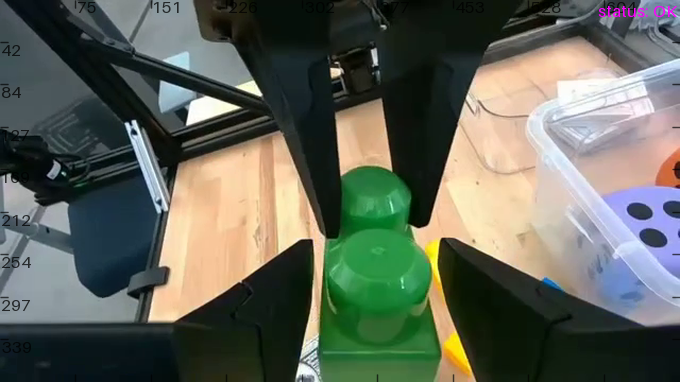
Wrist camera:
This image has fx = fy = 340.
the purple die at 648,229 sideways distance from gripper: right 23.5cm
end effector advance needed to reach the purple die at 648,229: 15.0cm
